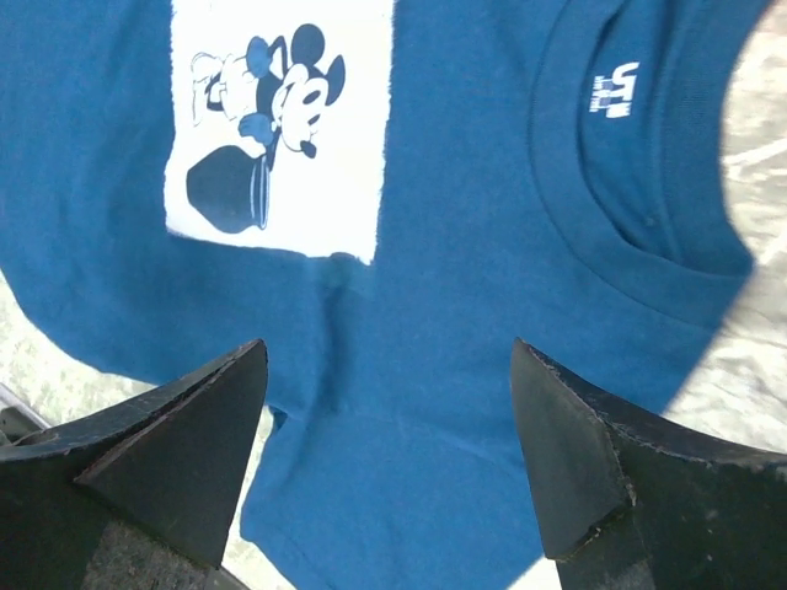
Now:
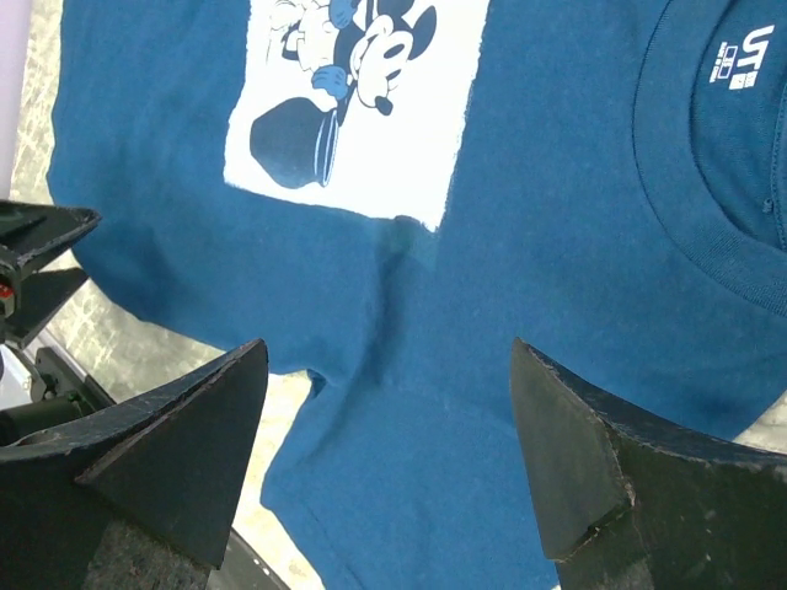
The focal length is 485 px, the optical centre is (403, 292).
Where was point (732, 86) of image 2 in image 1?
[609, 115]
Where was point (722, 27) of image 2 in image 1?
[594, 63]
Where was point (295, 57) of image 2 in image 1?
[220, 107]
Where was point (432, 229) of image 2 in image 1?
[367, 262]
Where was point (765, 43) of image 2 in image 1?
[633, 77]
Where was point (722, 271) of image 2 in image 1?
[621, 280]
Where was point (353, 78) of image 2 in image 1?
[277, 124]
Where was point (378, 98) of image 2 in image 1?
[302, 143]
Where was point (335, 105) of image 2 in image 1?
[263, 151]
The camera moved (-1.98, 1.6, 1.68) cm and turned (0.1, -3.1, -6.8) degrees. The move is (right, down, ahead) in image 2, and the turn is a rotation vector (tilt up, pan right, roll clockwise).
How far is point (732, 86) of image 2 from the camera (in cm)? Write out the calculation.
Match in image 1: (609, 115)
Lens distortion: small
With the camera's turn undone = (609, 115) rotated by (-0.1, 3.1, 6.8) degrees = (661, 139)
Shift in x = 661 - 732 = -71 px
Pixels from centre = 661 - 403 = 258 px
Depth = (focal length × move right - pixels from centre × move ahead) / shift = (485 × (-1.98) - 258 × 1.68) / (-71) = (-960.3 - 433.44) / (-71) = -1393.74 / (-71) = 19.6 cm
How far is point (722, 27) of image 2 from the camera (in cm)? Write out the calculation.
Match in image 1: (594, 63)
Lens distortion: small
With the camera's turn undone = (594, 63) rotated by (-0.1, 3.1, 6.8) degrees = (651, 85)
Shift in x = 651 - 722 = -71 px
Pixels from centre = 651 - 403 = 248 px
Depth = (focal length × move right - pixels from centre × move ahead) / shift = (485 × (-1.98) - 248 × 1.68) / (-71) = (-960.3 - 416.64) / (-71) = -1376.94 / (-71) = 19.4 cm
